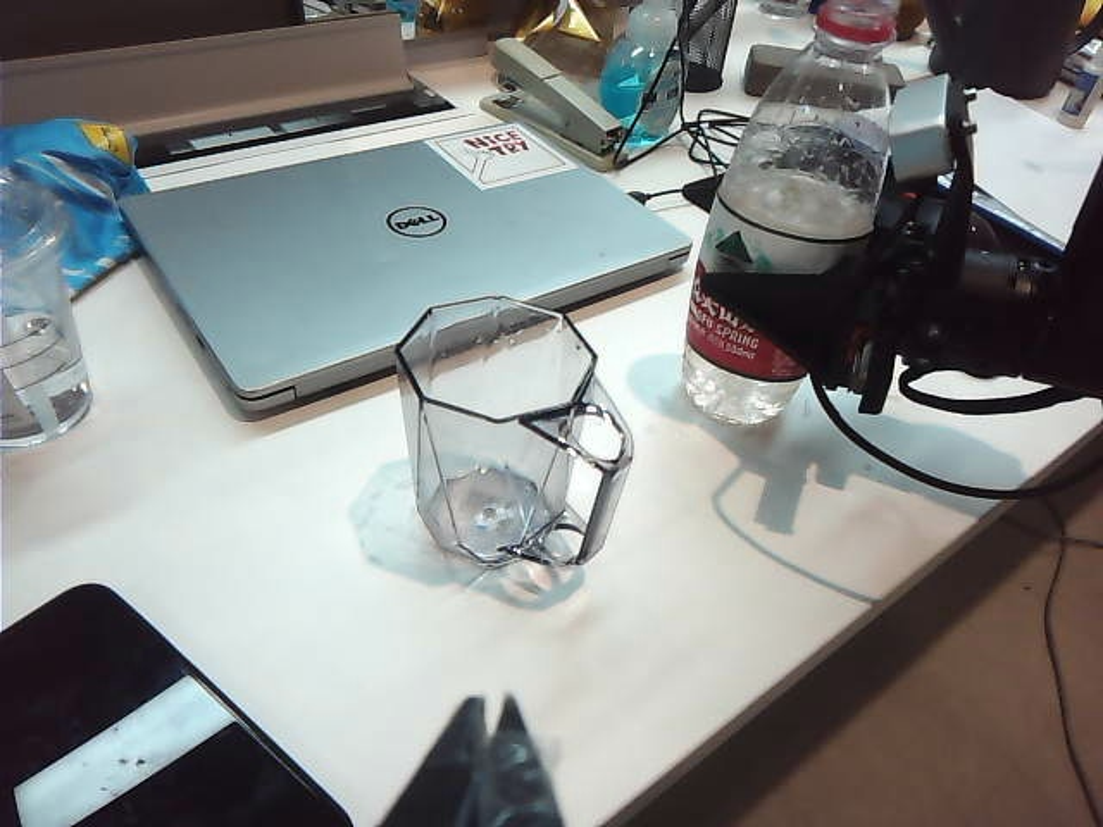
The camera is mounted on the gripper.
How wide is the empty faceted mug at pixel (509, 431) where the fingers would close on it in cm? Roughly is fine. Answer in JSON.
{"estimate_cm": 9}

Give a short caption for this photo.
A cluttered white desk holds a closed laptop, clear drinkware, a water bottle and black equipment.

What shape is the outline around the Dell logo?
The outline around the logo is round.

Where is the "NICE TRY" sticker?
On the laptop lid

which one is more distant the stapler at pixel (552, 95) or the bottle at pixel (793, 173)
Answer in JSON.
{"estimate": "stapler"}

